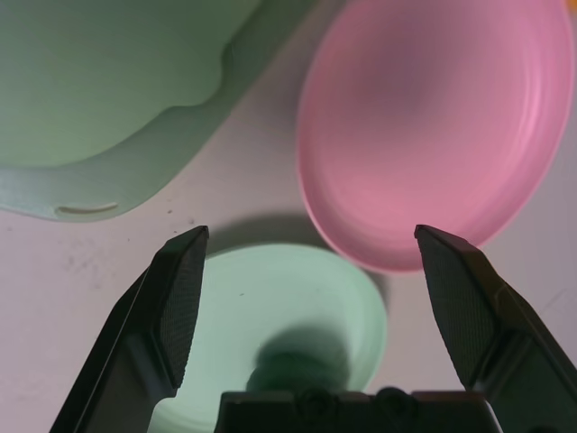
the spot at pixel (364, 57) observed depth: 0.195 m
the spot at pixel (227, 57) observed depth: 0.184 m
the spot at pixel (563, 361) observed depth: 0.068 m
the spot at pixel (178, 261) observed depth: 0.098 m
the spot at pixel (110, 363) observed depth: 0.069 m
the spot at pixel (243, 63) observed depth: 0.187 m
